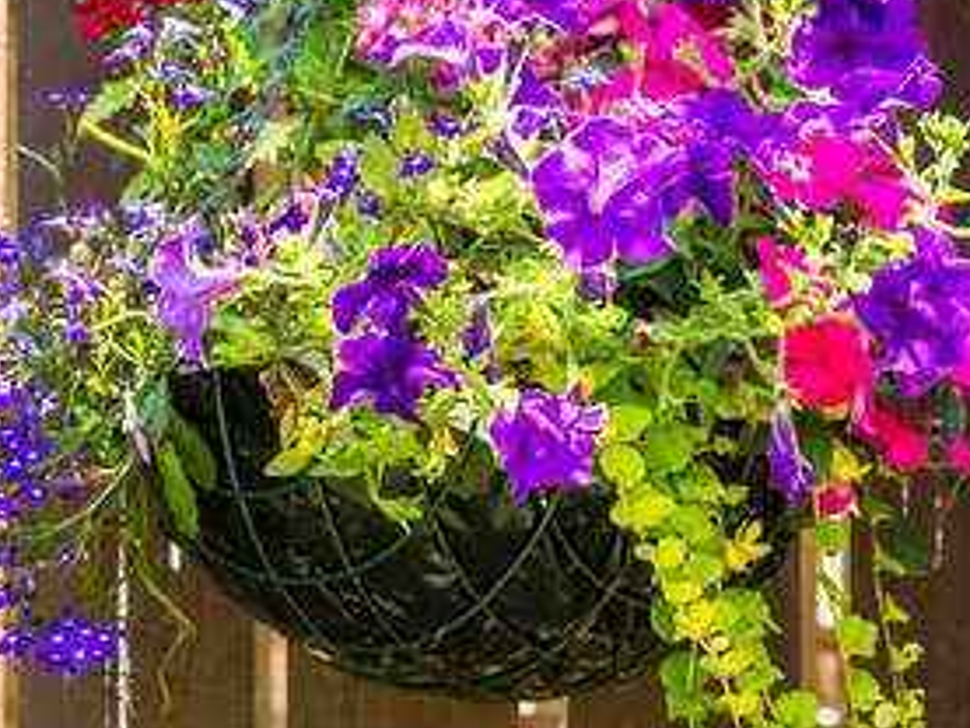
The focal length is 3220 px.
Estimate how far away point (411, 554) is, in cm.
146.3
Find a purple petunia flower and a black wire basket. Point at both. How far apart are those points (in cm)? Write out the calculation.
Purple petunia flower: pixel (926, 309), depth: about 143.4 cm
Black wire basket: pixel (432, 568), depth: about 146.4 cm
Offset in the image plane: about 24.8 cm
Depth offset = 146.4 - 143.4 = 3.0 cm
Distance = sqrt(offset in the image plane^2 + depth offset^2) = sqrt(24.8^2 + 3.0^2) = 25.0 cm
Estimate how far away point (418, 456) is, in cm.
142.3
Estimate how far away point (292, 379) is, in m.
1.45
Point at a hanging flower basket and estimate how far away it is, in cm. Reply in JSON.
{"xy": [470, 288], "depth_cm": 145.7}
